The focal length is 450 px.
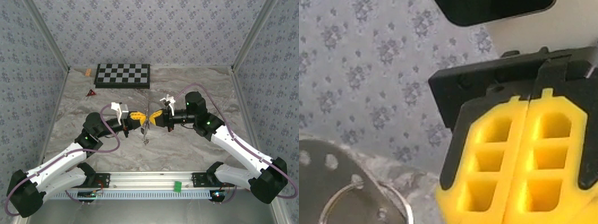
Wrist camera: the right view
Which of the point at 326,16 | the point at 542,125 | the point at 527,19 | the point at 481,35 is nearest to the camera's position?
the point at 542,125

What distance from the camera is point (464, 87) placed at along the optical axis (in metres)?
0.173

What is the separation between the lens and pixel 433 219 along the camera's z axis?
631 mm

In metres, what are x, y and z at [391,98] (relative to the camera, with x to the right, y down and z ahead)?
(-0.105, -0.024, 0.839)

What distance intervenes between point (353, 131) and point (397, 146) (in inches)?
3.79

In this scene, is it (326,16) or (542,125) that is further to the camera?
(326,16)

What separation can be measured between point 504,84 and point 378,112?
0.709 metres

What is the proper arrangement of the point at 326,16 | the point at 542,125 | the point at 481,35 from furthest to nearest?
the point at 326,16
the point at 481,35
the point at 542,125

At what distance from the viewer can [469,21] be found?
16.2 centimetres

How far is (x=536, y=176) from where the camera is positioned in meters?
0.121

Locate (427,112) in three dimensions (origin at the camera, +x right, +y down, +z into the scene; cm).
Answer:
(-3.7, 0.2, 82.1)

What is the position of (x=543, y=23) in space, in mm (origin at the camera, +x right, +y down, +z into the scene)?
(35, -33, 163)

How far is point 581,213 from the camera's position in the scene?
108mm

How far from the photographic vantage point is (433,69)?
792 mm

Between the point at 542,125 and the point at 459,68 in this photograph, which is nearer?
the point at 542,125

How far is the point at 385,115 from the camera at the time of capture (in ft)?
2.796

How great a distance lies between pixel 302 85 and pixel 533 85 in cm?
81.0

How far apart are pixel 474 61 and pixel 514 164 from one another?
2.106ft

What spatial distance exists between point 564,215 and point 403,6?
708 mm

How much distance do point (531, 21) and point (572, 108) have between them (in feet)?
0.157

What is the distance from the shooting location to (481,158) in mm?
137

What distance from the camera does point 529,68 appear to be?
0.522ft
